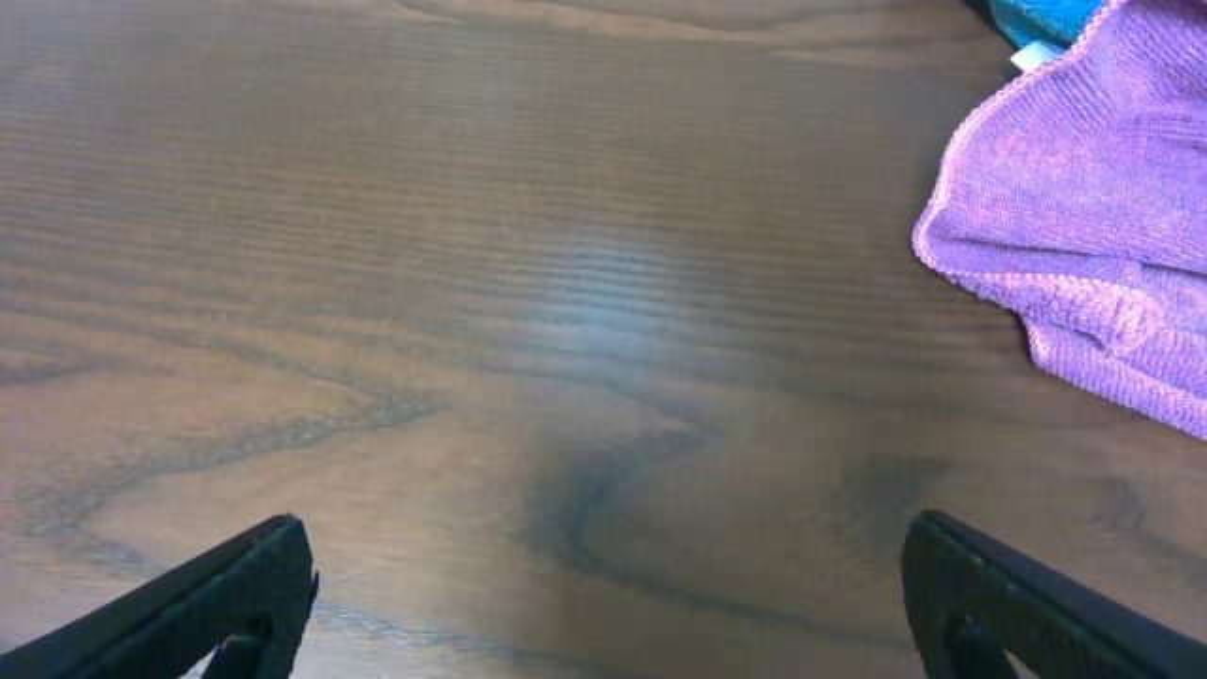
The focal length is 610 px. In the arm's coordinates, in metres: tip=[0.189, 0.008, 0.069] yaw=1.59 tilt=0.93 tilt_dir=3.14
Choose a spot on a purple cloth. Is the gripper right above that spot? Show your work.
Purple cloth: at (1062, 227)
Going straight down, the gripper lands at: (588, 608)
Error right in the image: about 0.156 m
Error up in the image: about 0.116 m
Image right, in the arm's axes = (cos(yaw), sin(yaw)) = (cos(1.59), sin(1.59)) = (-0.019, 1.000)
Image up, in the arm's axes = (-sin(yaw), cos(yaw)) = (-1.000, -0.019)
Move = error right * image right + error up * image up = 0.156 * (-0.019, 1.000) + 0.116 * (-1.000, -0.019) = (-0.119, 0.154) m
New position = tip + move = (0.189, 0.008) + (-0.119, 0.154) = (0.070, 0.162) m
Length of the move = sqrt((-0.119)^2 + 0.154^2) = 0.195 m
Lined up (within 0.02 m)? 0.195 >= 0.02, so no
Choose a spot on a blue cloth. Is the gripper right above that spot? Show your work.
Blue cloth: at (1025, 27)
Going straight down, the gripper lands at: (588, 608)
Error right in the image: about 0.182 m
Error up in the image: about 0.227 m
Image right, in the arm's axes = (cos(yaw), sin(yaw)) = (cos(1.59), sin(1.59)) = (-0.019, 1.000)
Image up, in the arm's axes = (-sin(yaw), cos(yaw)) = (-1.000, -0.019)
Move = error right * image right + error up * image up = 0.182 * (-0.019, 1.000) + 0.227 * (-1.000, -0.019) = (-0.230, 0.178) m
New position = tip + move = (0.189, 0.008) + (-0.230, 0.178) = (-0.041, 0.186) m
Length of the move = sqrt((-0.230)^2 + 0.178^2) = 0.291 m
Lined up (within 0.02 m)? 0.291 >= 0.02, so no
